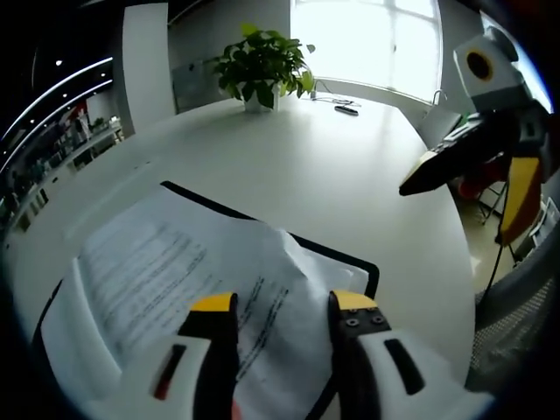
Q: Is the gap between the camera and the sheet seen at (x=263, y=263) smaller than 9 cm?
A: no
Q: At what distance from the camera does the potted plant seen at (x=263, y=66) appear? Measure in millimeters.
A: 453
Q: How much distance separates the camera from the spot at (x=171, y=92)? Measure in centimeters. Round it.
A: 197
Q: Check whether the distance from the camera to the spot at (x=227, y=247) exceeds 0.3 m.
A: no
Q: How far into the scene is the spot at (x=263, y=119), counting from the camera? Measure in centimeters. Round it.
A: 52
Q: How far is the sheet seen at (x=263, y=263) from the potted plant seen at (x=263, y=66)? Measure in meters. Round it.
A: 0.59
